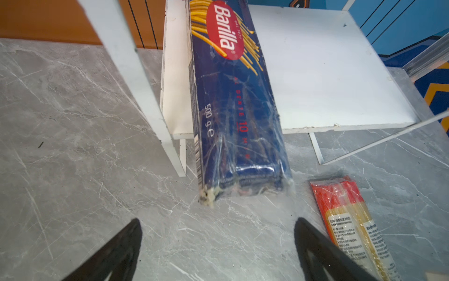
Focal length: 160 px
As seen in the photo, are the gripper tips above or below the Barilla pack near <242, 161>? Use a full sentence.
The gripper tips appear below the Barilla pack near <242, 161> in the photo.
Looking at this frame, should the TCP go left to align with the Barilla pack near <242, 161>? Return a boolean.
False
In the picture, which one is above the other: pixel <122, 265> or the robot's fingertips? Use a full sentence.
In the picture, the robot's fingertips are above pixel <122, 265>.
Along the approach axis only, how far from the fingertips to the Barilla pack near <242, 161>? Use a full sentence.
The forward distance from the fingertips along the gripper's axis to the Barilla pack near <242, 161> is 1.8 centimetres.
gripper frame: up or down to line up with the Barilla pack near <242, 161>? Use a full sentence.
For pointing at the Barilla pack near <242, 161>, the required vertical shift in the end effector's frame is up.
